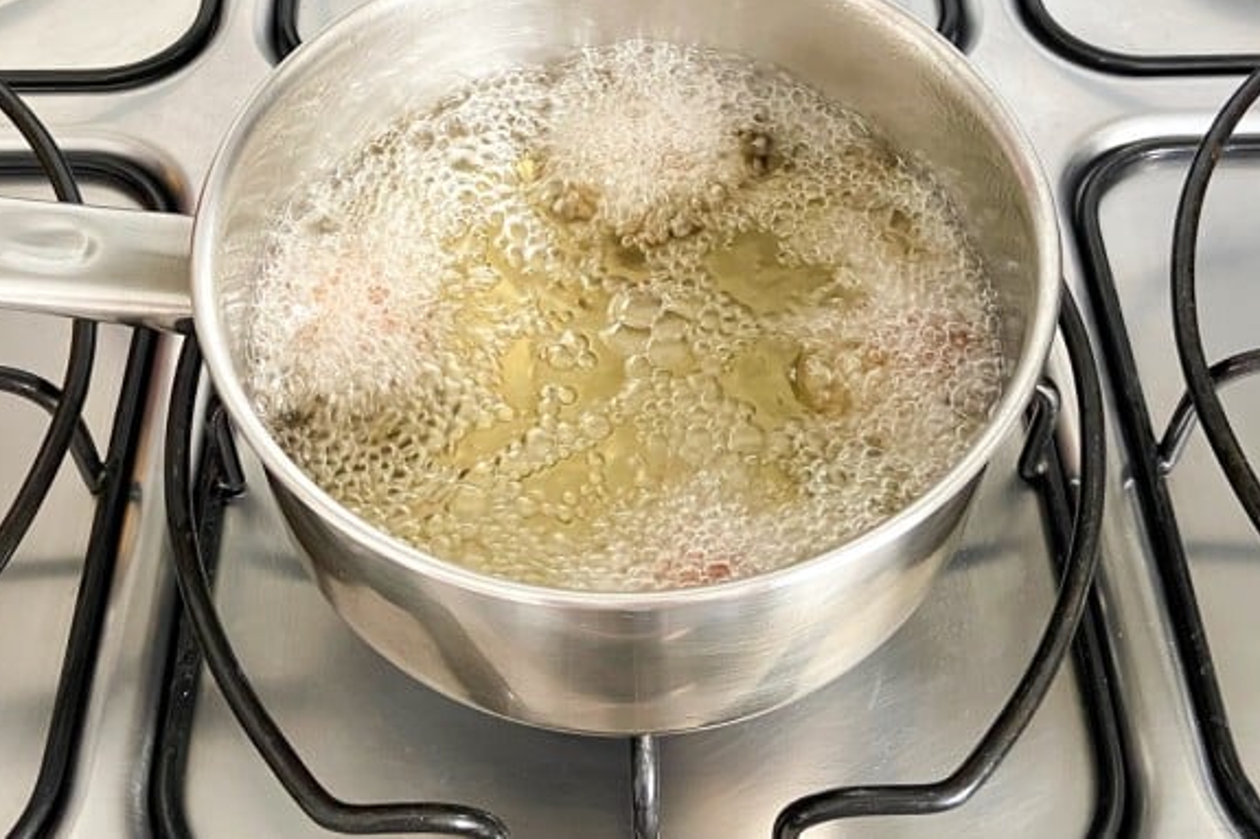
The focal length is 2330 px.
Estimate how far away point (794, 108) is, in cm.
55.7
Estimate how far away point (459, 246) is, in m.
0.55
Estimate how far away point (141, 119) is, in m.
0.60
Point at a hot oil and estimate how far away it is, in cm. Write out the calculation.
Position in the image: (625, 325)
Endpoints: (257, 331), (993, 318)
Size in pixels = sqrt((993 - 257)**2 + (331 - 318)**2) = 736 px
Actual size ~ 16.8 cm
Distance = focal length * actual size / size in pixels = 2330 * 16.8 / 736 = 53.2 cm
